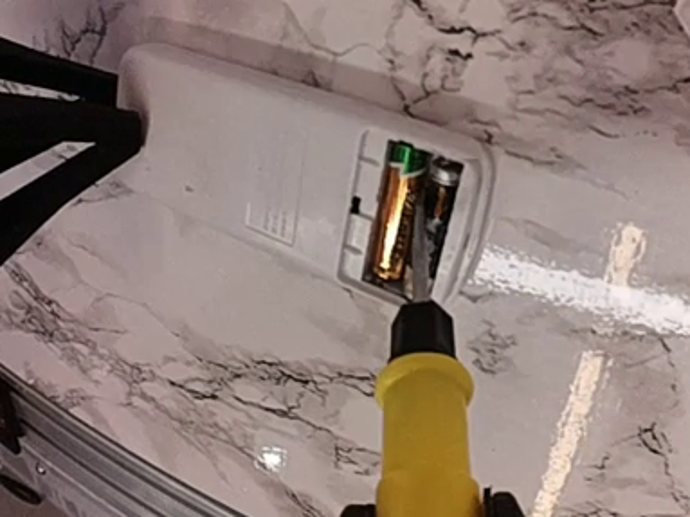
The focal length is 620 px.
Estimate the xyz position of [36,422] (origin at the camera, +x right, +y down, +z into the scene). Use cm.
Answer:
(-21.6, 11.6, 39.1)

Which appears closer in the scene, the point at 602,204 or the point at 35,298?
the point at 602,204

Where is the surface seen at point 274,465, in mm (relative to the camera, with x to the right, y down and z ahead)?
(-32, 92, 268)

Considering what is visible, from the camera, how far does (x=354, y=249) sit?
7.08 inches

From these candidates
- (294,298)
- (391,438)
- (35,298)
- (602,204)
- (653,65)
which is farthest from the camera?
(35,298)

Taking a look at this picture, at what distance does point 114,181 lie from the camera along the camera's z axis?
249 mm

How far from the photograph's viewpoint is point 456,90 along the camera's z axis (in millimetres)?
163

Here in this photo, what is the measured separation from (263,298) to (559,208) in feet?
0.38

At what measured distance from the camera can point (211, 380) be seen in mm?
265

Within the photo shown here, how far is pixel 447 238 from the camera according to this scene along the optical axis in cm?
16.8

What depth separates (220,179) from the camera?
19.2 centimetres

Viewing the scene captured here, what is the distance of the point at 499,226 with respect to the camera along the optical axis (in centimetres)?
17.2

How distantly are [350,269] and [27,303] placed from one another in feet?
0.78

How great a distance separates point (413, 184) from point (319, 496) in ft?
0.53

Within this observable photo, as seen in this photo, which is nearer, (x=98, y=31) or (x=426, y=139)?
(x=426, y=139)

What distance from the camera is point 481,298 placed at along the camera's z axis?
0.18 meters

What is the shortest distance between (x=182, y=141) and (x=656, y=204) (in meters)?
0.14

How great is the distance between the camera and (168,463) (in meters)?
0.32

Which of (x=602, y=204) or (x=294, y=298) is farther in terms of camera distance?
(x=294, y=298)

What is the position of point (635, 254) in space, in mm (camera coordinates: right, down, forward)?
(78, 0, 156)

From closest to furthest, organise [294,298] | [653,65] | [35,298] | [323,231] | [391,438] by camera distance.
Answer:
[391,438], [653,65], [323,231], [294,298], [35,298]

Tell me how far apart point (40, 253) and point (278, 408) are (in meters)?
0.15

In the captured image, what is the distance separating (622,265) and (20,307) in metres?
0.32
